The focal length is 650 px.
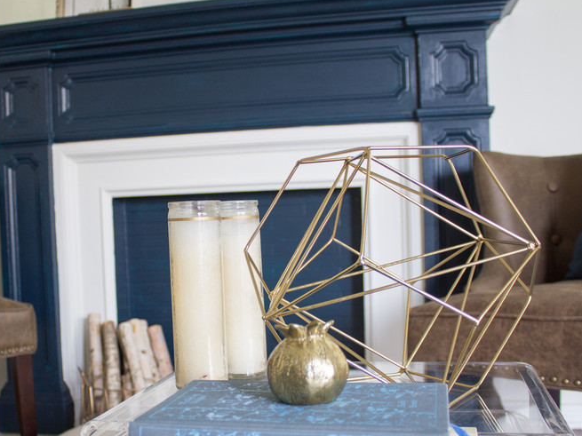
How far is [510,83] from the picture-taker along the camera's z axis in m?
2.33

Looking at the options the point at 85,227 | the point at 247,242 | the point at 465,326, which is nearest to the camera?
the point at 247,242

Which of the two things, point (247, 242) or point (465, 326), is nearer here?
point (247, 242)

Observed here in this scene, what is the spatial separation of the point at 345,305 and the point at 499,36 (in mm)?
1069

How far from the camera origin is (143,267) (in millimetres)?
2493

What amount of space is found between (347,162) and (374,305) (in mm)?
1587

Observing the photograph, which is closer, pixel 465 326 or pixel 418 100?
pixel 465 326

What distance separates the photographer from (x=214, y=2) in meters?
2.16

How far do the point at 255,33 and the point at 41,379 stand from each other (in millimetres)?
1495

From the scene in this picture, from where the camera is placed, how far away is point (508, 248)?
6.31ft

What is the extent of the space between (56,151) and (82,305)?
597mm

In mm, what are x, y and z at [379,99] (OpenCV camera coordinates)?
(298, -400, 2273)

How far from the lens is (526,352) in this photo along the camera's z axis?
147cm

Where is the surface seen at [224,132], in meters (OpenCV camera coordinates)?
(-0.24, -0.31, 2.34)

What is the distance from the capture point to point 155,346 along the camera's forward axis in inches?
93.8

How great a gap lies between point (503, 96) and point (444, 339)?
1112 mm

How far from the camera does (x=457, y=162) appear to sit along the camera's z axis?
86.2 inches

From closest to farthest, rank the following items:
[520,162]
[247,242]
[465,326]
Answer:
[247,242], [465,326], [520,162]

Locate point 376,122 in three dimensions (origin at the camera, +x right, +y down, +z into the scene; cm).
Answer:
(29, -32, 228)

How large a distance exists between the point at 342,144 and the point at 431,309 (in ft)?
2.75

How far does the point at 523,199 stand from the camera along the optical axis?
2.01m

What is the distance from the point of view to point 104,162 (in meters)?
2.44

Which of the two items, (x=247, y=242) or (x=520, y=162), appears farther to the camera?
(x=520, y=162)
